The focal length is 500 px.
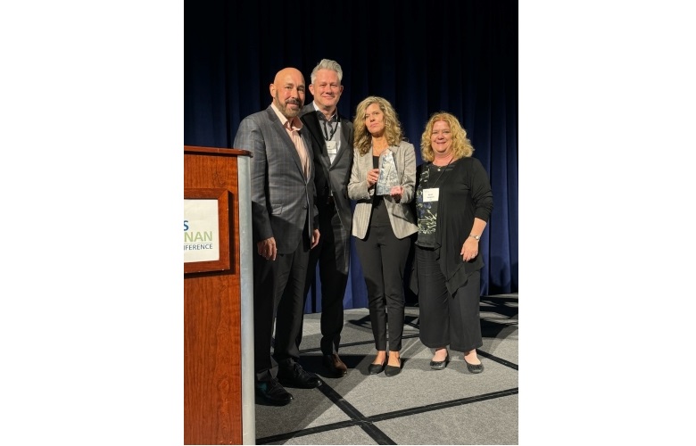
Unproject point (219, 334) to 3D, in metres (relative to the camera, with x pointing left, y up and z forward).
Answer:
(0.35, -0.30, 1.35)

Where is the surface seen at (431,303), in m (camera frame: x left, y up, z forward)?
(-0.41, -0.40, 2.45)

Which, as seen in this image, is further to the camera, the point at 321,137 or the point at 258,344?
the point at 321,137

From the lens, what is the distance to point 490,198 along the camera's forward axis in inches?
91.3

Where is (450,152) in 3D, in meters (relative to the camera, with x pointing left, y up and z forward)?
(-0.50, 0.34, 2.41)

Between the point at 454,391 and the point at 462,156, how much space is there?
42.1 inches

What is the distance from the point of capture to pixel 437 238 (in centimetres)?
235

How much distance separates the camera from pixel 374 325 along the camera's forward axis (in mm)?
2381

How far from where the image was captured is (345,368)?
235cm

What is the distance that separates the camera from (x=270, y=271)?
80.9 inches

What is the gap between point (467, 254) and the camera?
2.33 metres

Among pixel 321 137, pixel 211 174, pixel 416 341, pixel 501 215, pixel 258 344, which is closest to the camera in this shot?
pixel 211 174

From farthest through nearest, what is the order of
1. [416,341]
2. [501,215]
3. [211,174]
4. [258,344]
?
[501,215]
[416,341]
[258,344]
[211,174]

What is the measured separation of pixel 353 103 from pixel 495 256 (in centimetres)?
207

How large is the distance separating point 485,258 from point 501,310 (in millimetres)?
958

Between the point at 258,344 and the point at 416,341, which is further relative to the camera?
the point at 416,341

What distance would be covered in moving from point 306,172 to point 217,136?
5.61 feet

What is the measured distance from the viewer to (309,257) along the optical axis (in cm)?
224

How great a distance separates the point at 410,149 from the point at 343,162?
0.32 meters

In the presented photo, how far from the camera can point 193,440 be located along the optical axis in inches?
50.4

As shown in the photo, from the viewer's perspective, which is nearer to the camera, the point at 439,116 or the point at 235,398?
the point at 235,398

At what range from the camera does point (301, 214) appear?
6.83ft

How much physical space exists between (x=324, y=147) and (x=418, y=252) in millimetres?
689
